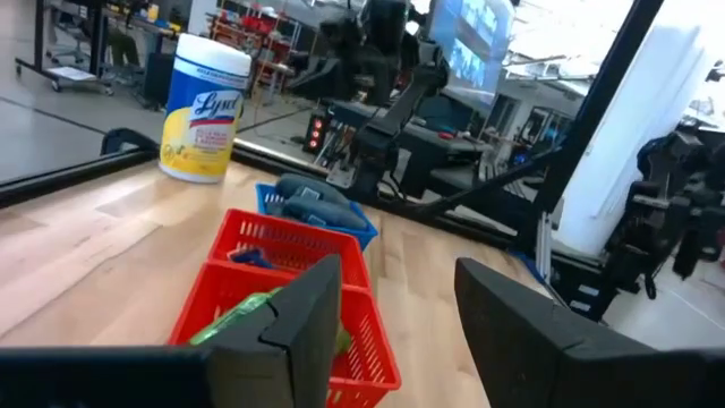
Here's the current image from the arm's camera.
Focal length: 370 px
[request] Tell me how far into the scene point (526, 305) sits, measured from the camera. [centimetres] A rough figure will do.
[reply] 7 centimetres
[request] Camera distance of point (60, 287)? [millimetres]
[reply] 334 millimetres
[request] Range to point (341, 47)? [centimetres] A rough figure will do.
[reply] 51 centimetres
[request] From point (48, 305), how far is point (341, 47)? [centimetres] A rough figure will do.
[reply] 44 centimetres
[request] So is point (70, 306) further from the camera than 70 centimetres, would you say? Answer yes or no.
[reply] No
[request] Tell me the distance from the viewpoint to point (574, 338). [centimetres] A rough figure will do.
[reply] 6 centimetres
